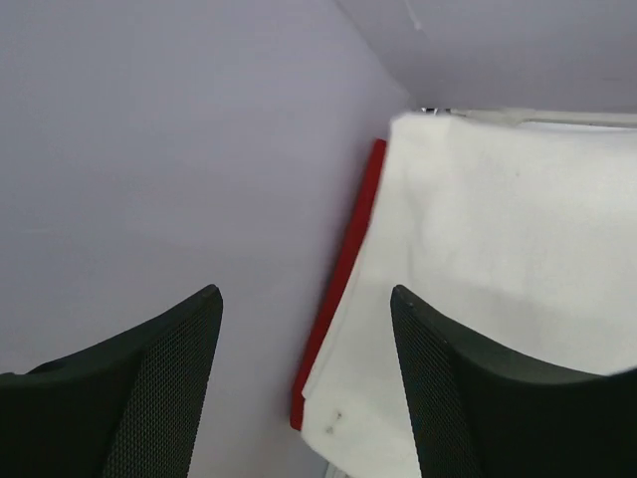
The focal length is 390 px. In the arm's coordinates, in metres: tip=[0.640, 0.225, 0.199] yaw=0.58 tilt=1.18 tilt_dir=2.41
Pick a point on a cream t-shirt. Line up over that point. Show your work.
Cream t-shirt: at (498, 229)
Going straight down, the gripper lands at: (406, 308)
Offset right in the picture ≈ 0.057 m
Offset up in the picture ≈ 0.043 m
Picture right, in the arm's axes = (cos(yaw), sin(yaw)) = (cos(0.58), sin(0.58)) = (0.836, 0.548)
Picture up, in the arm's axes = (-sin(yaw), cos(yaw)) = (-0.548, 0.836)
Move = offset right × picture right + offset up × picture up = 0.057 × (0.836, 0.548) + 0.043 × (-0.548, 0.836) = (0.024, 0.067) m
Goal = tip + move = (0.640, 0.225) + (0.024, 0.067) = (0.664, 0.292) m
Distance to move = √(0.024² + 0.067²) = 0.071 m
Lined up already (within 0.02 m)? 0.071 ≥ 0.02, so no
